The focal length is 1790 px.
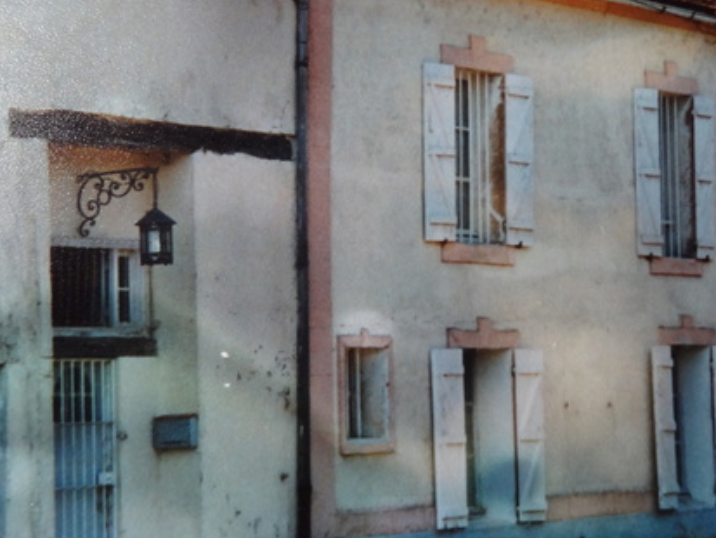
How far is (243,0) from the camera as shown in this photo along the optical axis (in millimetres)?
14114

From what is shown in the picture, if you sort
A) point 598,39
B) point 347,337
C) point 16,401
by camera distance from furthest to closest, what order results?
1. point 598,39
2. point 347,337
3. point 16,401

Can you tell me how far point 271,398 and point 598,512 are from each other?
4221 millimetres

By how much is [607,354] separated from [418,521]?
9.90 ft

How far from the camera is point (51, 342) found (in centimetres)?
1280

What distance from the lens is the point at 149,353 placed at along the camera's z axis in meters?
13.6

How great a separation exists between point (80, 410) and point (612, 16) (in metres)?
7.10

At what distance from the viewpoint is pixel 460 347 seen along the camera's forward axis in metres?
15.6

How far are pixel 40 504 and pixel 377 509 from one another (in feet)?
10.7

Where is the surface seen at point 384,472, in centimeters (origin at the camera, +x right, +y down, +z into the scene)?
(22, 169, 1492)

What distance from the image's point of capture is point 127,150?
44.1 ft

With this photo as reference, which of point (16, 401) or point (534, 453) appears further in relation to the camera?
point (534, 453)

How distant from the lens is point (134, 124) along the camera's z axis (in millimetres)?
13276

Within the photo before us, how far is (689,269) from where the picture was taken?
1806 centimetres

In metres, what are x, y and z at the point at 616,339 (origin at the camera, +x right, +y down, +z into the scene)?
(2.49, 0.68, 17.22)

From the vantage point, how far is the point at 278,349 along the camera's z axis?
1417cm

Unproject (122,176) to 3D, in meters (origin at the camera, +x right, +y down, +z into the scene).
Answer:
(-1.78, -0.70, 13.62)

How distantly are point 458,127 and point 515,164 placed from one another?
2.03 feet

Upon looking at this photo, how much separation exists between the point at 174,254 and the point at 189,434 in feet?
4.48

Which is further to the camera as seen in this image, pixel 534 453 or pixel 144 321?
pixel 534 453

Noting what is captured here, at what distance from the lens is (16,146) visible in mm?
12526

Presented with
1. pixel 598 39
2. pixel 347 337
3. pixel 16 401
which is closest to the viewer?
pixel 16 401
